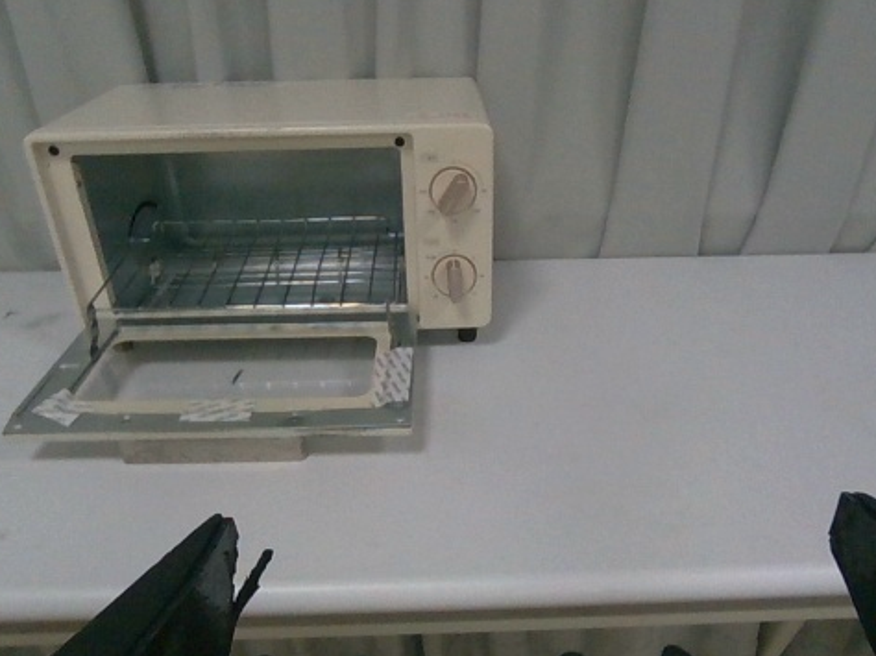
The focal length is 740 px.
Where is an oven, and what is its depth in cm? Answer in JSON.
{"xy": [263, 239], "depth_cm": 76.5}
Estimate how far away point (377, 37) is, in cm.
69.1
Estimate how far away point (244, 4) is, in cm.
68.6
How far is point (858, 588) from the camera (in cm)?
9.6
